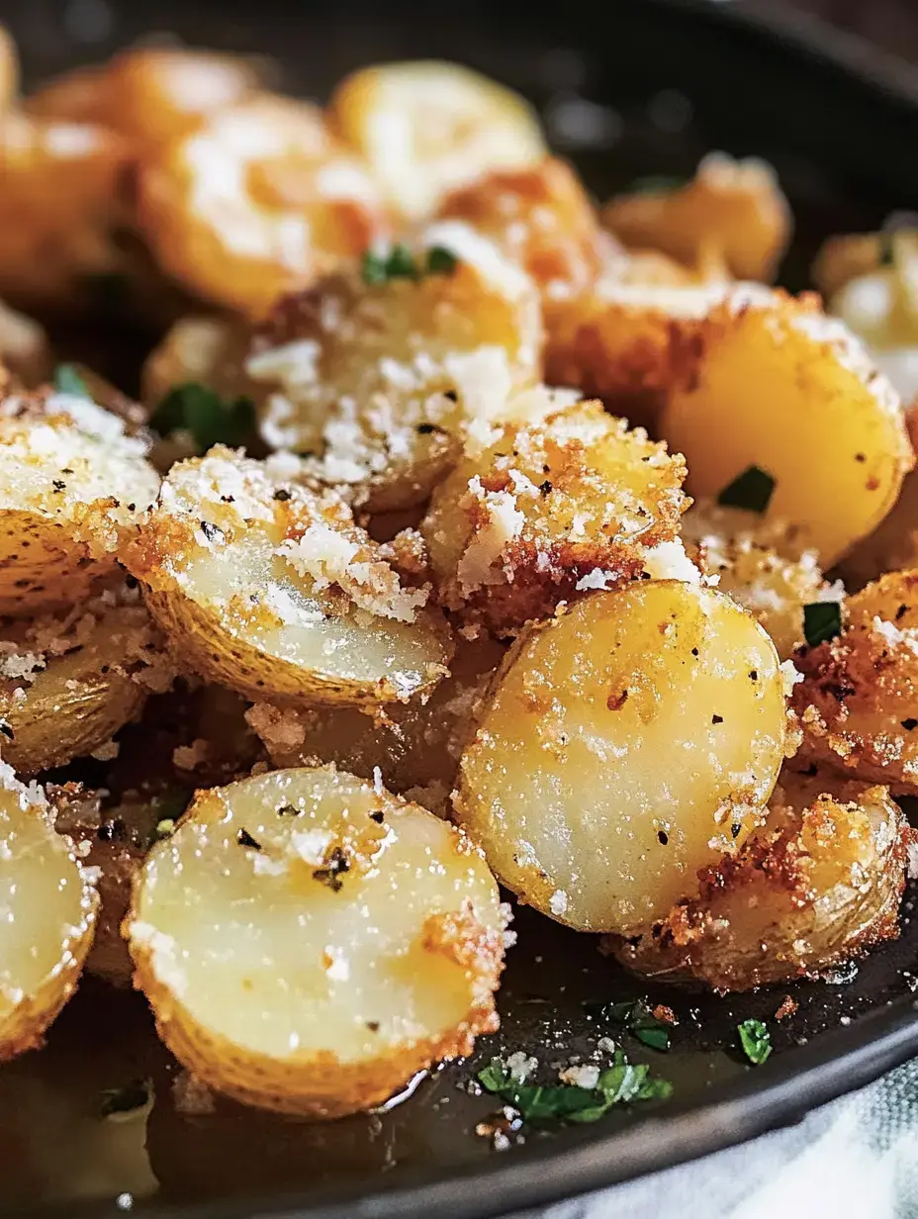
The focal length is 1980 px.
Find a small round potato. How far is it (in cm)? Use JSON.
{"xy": [316, 942], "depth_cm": 18.4}
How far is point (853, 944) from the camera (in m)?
0.201
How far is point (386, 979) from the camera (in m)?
0.183
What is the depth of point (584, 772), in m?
0.195
